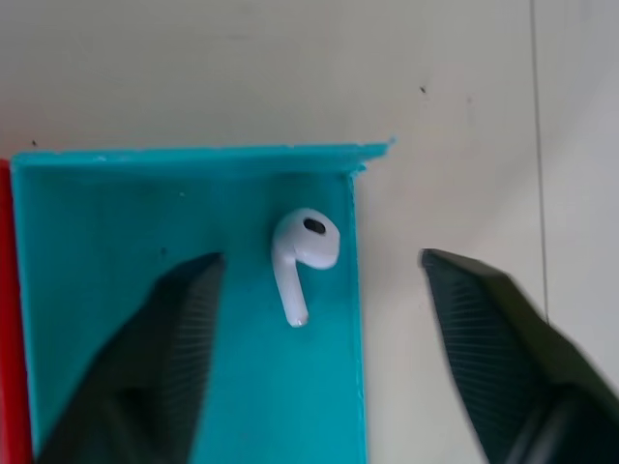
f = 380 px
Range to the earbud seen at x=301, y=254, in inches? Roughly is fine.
4in
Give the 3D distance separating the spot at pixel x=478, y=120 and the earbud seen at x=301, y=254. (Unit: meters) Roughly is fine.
0.10m
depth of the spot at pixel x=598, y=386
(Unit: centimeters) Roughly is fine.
6cm
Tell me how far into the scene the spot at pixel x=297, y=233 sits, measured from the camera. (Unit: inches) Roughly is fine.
4in
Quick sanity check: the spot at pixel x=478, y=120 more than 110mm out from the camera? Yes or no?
Yes
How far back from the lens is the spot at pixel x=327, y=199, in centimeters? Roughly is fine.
13cm
